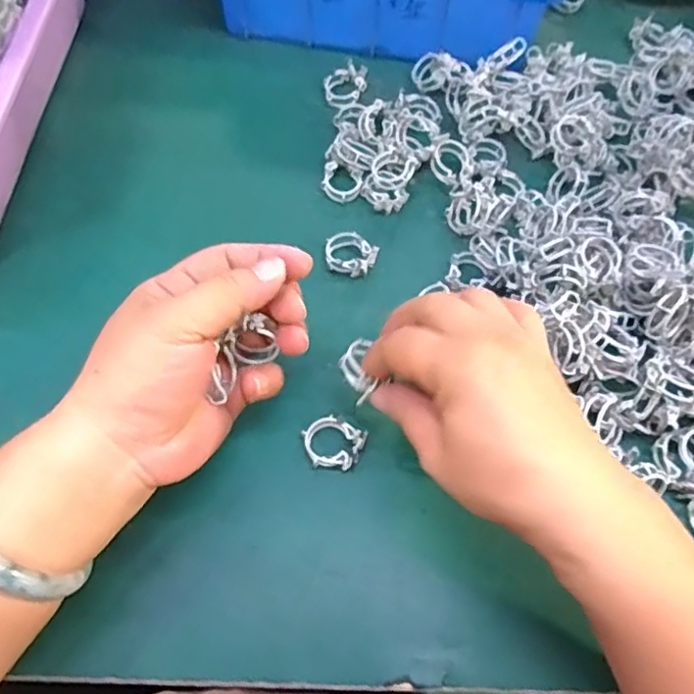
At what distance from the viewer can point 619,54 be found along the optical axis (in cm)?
46.4

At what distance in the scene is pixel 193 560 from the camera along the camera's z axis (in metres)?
0.29

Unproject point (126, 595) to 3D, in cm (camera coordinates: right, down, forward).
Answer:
(-10.1, 11.5, 27.8)

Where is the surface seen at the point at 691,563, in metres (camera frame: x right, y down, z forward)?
(0.124, 0.078, 0.217)

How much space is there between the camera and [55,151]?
0.39 metres

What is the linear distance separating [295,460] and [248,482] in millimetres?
26

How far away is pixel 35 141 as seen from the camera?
15.43 inches

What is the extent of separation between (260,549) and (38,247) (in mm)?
221

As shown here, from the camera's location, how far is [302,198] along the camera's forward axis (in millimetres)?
387

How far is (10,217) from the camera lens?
0.36 meters

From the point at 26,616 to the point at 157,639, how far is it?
0.193 feet

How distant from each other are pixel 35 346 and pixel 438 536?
24.2 cm

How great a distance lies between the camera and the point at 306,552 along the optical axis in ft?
0.96

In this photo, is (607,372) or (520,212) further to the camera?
(520,212)

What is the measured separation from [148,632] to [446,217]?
0.28 metres

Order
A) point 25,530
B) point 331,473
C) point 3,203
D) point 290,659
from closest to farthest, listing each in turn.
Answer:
point 25,530
point 290,659
point 331,473
point 3,203

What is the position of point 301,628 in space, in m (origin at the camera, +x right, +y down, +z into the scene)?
(-0.021, 0.131, 0.280)

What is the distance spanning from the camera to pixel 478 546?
0.955 ft

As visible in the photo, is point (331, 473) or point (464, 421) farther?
point (331, 473)

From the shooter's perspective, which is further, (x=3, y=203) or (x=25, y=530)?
(x=3, y=203)

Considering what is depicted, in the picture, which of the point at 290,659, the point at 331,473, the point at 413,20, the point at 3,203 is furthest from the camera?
the point at 413,20

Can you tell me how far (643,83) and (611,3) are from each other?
4.24 inches

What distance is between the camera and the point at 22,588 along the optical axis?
224mm
